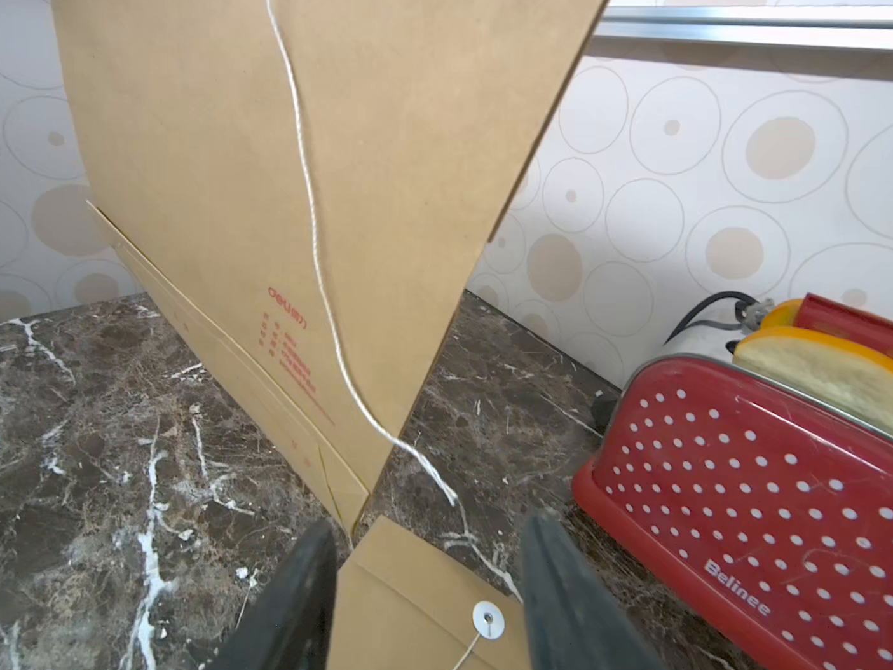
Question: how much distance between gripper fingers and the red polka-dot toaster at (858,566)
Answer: Roughly 335 millimetres.

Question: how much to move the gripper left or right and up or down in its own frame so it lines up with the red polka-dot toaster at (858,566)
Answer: 266 millimetres right; 172 millimetres down.

